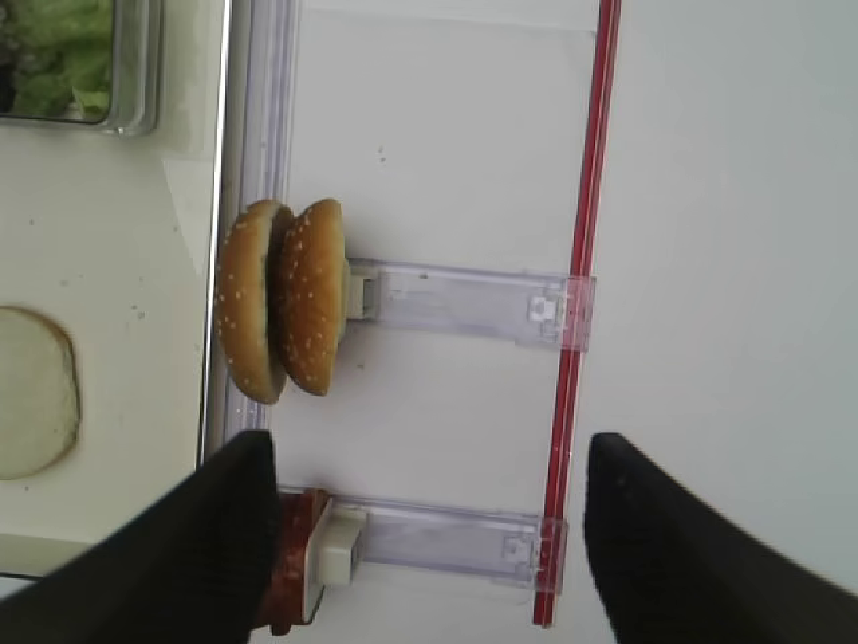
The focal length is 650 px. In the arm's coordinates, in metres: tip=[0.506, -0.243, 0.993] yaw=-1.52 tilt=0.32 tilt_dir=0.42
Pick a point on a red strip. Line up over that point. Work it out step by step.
Red strip: pixel (553, 557)
Spot straight below the gripper: (479, 331)
Error right in the picture ≈ 0.042 m
Error up in the picture ≈ -0.120 m
Picture right, in the arm's axes = (cos(yaw), sin(yaw)) = (cos(-1.52), sin(-1.52)) = (0.051, -0.999)
Picture up, in the arm's axes = (-sin(yaw), cos(yaw)) = (0.999, 0.051)
Move = error right · picture right + error up · picture up = 0.042 · (0.051, -0.999) + (-0.120) · (0.999, 0.051) = (-0.118, -0.048) m
New position = tip + move = (0.506, -0.243) + (-0.118, -0.048) = (0.388, -0.291) m
Length of the move = √((-0.118)² + (-0.048)²) = 0.127 m
Already lined up (within 0.02 m)? 0.127 ≥ 0.02, so no
